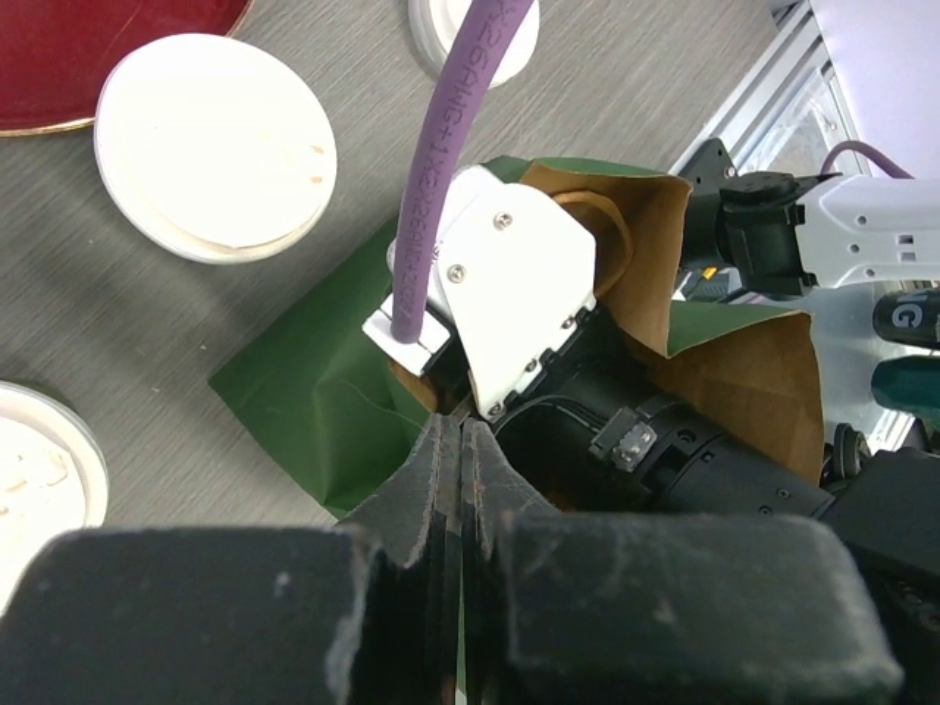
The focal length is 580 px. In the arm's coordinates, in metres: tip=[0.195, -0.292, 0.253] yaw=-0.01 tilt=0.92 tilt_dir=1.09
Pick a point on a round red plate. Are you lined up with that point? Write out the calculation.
Round red plate: pixel (60, 44)
Where the gripper would land if lowered straight down: (262, 357)
Error right in the image ≈ -0.093 m
Error up in the image ≈ 0.160 m
Image right, in the arm's axes = (cos(yaw), sin(yaw)) = (cos(-0.01), sin(-0.01)) = (1.000, -0.010)
Image up, in the arm's axes = (-sin(yaw), cos(yaw)) = (0.010, 1.000)
Move = error right × image right + error up × image up = -0.093 × (1.000, -0.010) + 0.160 × (0.010, 1.000) = (-0.091, 0.161) m
Target = tip + move = (0.195, -0.292) + (-0.091, 0.161) = (0.104, -0.131) m
Length of the move = √((-0.091)² + 0.161²) = 0.185 m
Lined up (within 0.02 m)? 0.185 ≥ 0.02, so no
